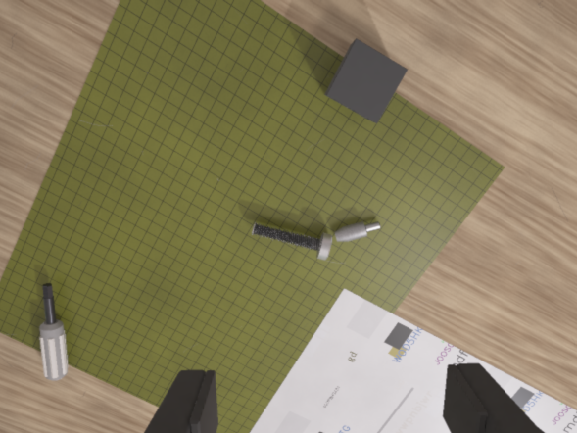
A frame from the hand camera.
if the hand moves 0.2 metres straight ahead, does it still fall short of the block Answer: No.
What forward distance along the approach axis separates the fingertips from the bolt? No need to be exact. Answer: Approx. 0.19 metres.
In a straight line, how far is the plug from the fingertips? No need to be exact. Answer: Approx. 0.19 metres.
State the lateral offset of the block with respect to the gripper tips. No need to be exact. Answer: 0.03 metres to the right.
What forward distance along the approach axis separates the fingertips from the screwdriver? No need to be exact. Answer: Approx. 0.20 metres.
